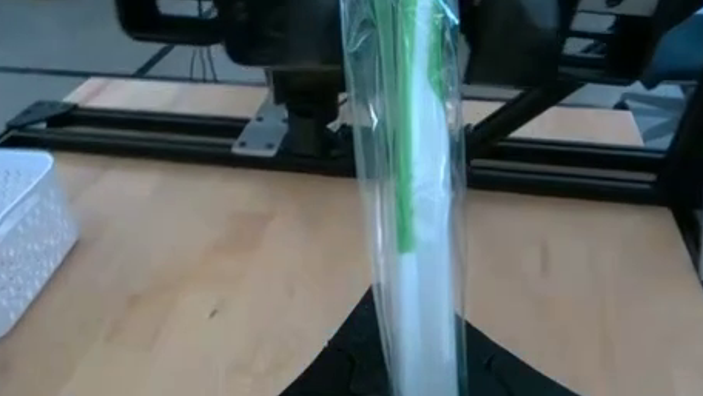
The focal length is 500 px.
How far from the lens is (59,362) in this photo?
0.366 m

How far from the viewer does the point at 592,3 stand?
0.164 m

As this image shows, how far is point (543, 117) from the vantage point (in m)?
0.593

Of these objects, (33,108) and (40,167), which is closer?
(40,167)

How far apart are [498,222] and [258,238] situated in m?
0.224

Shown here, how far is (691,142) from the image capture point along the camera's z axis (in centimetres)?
42.8

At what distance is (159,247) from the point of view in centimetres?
45.8

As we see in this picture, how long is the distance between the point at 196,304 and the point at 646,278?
0.370 metres

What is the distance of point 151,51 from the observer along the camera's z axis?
115.42 inches

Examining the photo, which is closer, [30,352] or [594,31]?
[594,31]

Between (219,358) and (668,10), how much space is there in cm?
33.6

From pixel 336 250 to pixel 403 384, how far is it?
37.8cm

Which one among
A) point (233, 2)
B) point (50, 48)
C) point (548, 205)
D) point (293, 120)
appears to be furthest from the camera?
point (50, 48)

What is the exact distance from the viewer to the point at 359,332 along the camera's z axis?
0.080 m

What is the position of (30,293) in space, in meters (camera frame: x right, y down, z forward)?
(-0.268, 0.080, 0.410)

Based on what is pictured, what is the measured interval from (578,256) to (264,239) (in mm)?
279

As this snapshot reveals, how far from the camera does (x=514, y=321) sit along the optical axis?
0.379 meters

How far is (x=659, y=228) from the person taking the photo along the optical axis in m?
0.451

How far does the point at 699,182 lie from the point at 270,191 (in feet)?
1.305

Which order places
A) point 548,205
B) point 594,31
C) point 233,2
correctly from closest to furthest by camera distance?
1. point 233,2
2. point 594,31
3. point 548,205

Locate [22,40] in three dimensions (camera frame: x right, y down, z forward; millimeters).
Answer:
(-2075, -990, 3149)

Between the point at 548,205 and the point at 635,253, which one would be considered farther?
the point at 548,205

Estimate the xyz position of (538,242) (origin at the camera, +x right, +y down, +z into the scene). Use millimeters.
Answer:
(167, 40, 443)
